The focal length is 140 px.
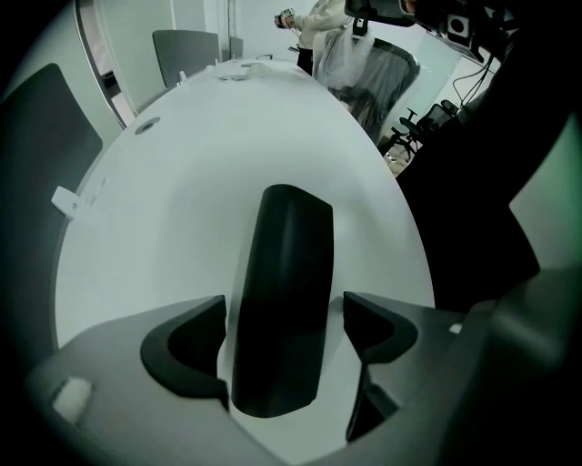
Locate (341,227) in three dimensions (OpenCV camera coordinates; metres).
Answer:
(0.051, -0.003, 0.135)

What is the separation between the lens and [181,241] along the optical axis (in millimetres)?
106

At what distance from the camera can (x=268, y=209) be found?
0.099m

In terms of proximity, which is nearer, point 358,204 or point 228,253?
point 228,253

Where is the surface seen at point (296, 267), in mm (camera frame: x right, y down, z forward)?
(4, 23, 88)

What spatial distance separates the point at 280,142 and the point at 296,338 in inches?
8.97

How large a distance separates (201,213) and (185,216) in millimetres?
17

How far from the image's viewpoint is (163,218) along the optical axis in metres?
0.110

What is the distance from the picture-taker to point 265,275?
0.082 m

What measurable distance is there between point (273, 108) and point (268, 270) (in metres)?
0.307

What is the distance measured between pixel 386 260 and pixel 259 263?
0.432ft

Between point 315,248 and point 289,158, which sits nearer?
point 315,248

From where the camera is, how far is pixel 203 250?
0.107 meters

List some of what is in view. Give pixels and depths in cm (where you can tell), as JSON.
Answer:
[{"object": "glasses case", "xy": [282, 265]}, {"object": "counter", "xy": [172, 192], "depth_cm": 12.3}]

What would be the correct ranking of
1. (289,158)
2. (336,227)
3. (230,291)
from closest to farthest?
1. (230,291)
2. (336,227)
3. (289,158)

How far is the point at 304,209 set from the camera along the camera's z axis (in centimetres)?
10.3

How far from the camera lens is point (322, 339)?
0.098m

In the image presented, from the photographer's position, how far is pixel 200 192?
0.419 ft
